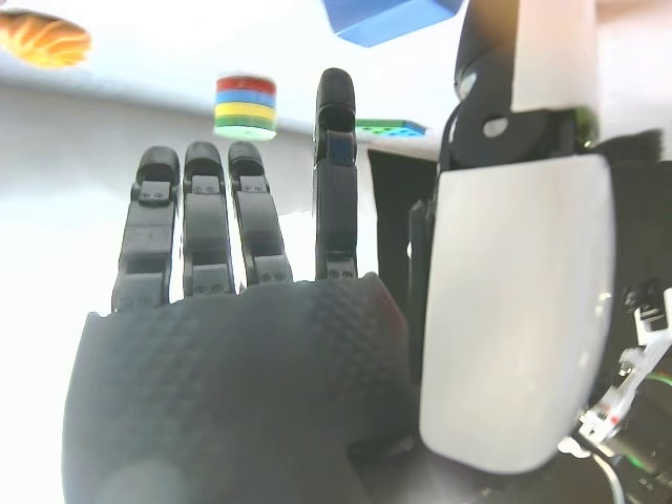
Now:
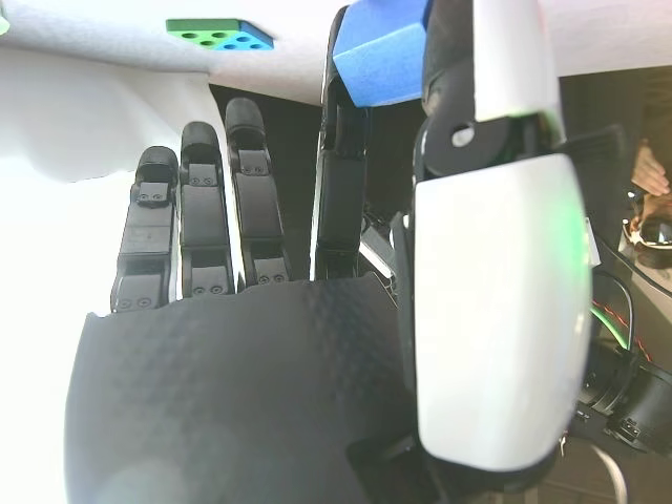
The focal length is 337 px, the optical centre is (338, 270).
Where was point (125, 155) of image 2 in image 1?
[301, 205]
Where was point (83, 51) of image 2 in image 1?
[287, 128]
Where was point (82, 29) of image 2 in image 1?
[293, 118]
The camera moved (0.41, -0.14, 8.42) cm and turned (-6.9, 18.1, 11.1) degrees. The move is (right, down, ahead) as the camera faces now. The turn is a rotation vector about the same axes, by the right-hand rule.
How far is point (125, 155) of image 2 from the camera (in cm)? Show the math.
Same point in image 1: (301, 205)
Lens distortion: too large to triangulate
Depth by eye ≈ 35.2 cm
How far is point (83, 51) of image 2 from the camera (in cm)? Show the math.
Same point in image 1: (287, 128)
Lens distortion: too large to triangulate
Depth by eye ≈ 34.7 cm
